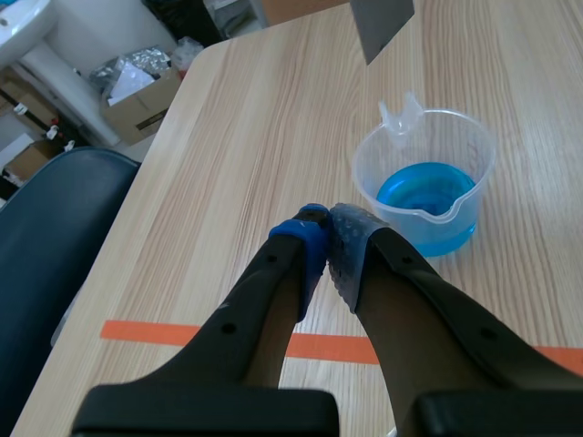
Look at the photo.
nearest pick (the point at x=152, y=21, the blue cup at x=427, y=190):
The blue cup at x=427, y=190
